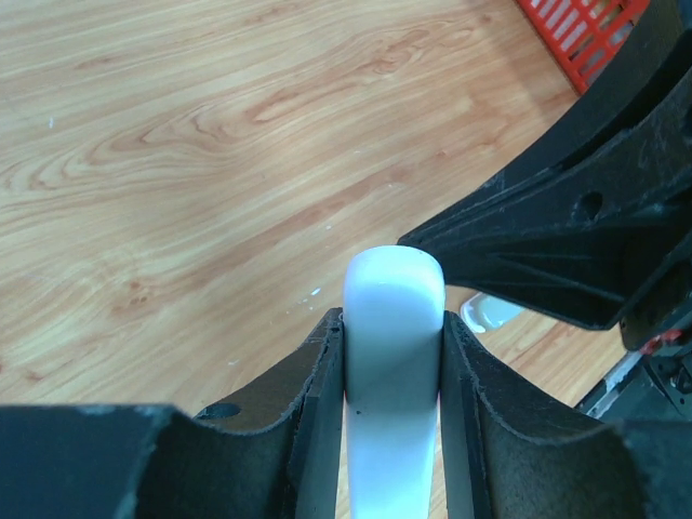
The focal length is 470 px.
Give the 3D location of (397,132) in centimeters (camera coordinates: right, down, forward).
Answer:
(4.7, -11.5, 42.3)

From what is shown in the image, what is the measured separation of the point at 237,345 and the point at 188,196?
0.116 metres

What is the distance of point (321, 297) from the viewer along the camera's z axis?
1.207 ft

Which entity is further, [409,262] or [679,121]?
[409,262]

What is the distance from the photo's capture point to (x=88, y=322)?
0.324 meters

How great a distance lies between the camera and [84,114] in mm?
357

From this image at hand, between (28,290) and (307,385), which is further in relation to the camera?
(28,290)

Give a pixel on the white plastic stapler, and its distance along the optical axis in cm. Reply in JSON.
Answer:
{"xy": [394, 283], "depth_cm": 11.9}

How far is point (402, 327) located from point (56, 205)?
0.999 ft

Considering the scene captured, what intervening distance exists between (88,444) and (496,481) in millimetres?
49

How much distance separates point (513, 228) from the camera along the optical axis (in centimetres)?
13.4

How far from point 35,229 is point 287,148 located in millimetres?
182

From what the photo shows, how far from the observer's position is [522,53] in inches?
19.28

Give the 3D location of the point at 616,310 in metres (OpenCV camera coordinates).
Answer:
(0.088, 0.017, 0.143)

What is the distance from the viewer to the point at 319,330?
0.405 ft

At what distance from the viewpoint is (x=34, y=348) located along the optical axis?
1.029 ft

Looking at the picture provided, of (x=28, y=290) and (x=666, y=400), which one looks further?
(x=666, y=400)

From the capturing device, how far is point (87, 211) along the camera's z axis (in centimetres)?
34.2
